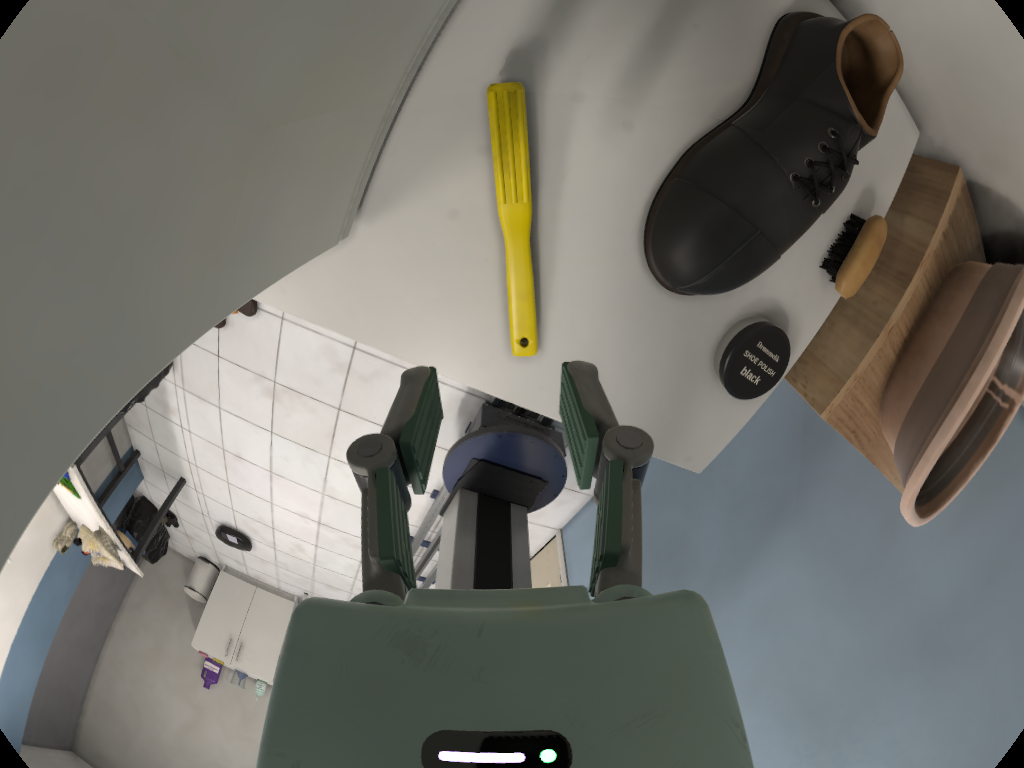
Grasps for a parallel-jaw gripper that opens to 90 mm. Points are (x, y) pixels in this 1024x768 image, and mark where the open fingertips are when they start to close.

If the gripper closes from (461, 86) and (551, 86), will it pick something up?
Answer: No

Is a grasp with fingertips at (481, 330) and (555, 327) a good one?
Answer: No

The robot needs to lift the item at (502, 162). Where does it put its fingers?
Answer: [[485, 236], [547, 231]]

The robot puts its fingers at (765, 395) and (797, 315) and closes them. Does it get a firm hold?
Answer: No

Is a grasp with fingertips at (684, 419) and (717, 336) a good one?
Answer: No

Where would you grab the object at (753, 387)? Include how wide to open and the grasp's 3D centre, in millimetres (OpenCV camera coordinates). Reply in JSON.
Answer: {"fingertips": [[716, 390], [779, 316]], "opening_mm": 90, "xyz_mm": [210, -26, 284]}

